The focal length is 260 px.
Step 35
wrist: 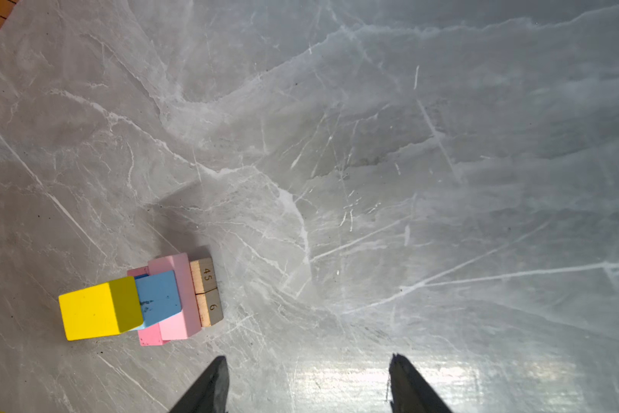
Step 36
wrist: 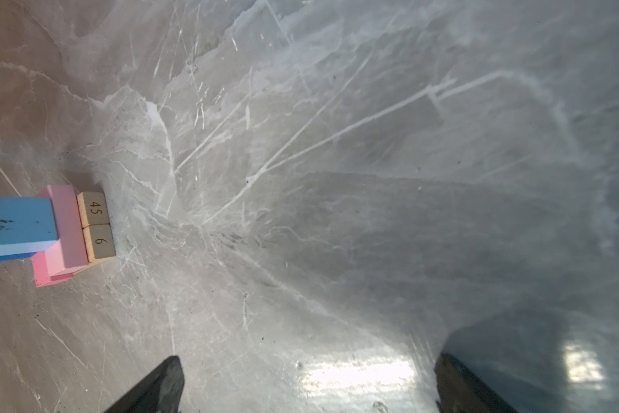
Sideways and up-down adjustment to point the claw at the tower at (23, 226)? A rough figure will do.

0.19m left, 0.01m up.

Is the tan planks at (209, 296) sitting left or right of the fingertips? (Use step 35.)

Left.

